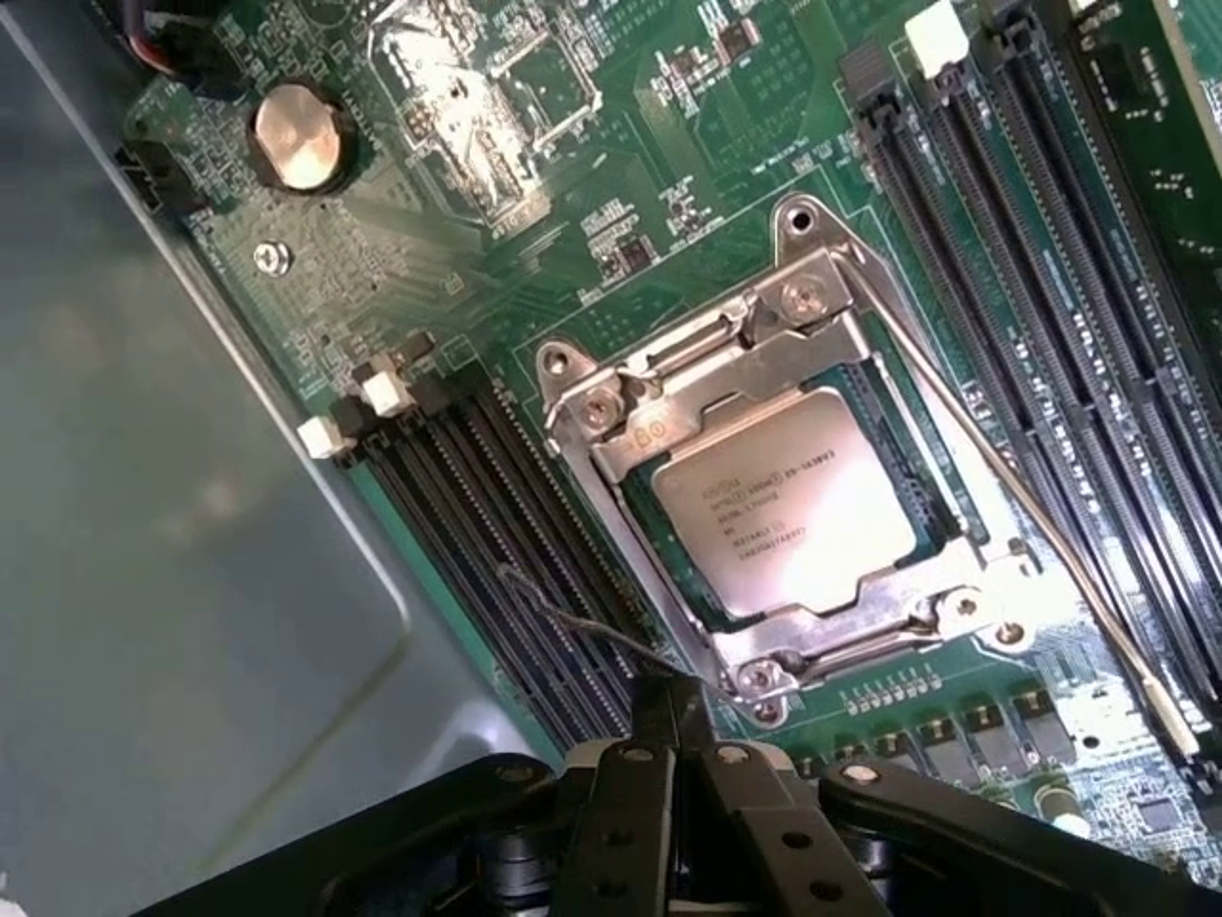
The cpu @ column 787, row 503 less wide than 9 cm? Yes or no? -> Yes.
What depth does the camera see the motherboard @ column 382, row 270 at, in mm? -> 164 mm.
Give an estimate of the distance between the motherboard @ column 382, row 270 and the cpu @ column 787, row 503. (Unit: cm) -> 10.0 cm.
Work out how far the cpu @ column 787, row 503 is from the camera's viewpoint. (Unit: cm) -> 15.0 cm.
